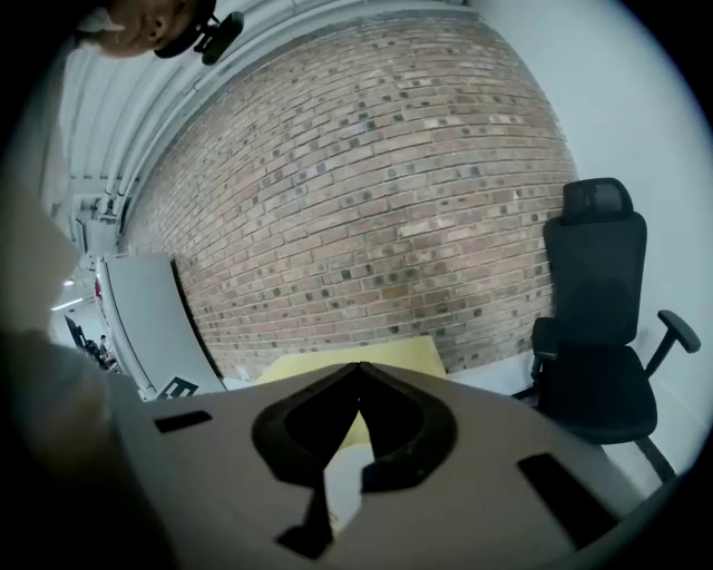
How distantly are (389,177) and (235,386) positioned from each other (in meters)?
1.81

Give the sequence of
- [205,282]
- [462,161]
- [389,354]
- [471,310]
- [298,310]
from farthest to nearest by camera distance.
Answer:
[205,282] > [298,310] > [471,310] > [462,161] > [389,354]

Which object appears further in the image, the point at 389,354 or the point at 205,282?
the point at 205,282

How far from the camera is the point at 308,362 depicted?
557mm

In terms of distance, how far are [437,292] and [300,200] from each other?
2.330ft

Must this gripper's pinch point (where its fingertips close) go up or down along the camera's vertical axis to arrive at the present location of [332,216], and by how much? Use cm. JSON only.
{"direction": "up", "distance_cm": 31.4}

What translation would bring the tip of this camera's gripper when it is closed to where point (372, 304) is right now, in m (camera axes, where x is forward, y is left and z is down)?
(0.621, -0.073, 0.058)

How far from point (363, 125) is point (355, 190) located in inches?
11.81

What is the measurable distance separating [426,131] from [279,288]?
971 mm

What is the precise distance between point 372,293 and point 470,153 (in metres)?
0.73

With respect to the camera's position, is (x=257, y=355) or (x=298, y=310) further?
(x=257, y=355)

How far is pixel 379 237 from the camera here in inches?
25.99

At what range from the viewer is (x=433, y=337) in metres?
0.71

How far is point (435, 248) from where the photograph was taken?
2.066 feet

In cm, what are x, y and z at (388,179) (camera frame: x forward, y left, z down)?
(60.0, -12.0, -39.2)

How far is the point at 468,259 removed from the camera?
0.61 meters

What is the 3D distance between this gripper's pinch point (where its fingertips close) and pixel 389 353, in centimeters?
43.8

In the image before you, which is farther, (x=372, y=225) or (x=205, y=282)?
(x=205, y=282)

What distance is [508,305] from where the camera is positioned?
615 millimetres

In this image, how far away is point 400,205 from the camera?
616 millimetres

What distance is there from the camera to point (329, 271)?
729 millimetres

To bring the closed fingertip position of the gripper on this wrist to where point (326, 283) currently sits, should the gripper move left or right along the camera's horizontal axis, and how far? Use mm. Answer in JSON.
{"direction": "left", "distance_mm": 131}

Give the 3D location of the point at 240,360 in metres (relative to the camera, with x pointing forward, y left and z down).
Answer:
(1.000, 0.850, 0.587)

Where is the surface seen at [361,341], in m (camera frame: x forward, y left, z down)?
(0.781, -0.018, 0.300)

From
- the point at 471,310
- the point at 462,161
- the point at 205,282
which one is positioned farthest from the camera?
the point at 205,282

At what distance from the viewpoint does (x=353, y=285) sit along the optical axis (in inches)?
28.53

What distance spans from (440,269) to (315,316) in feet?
1.98
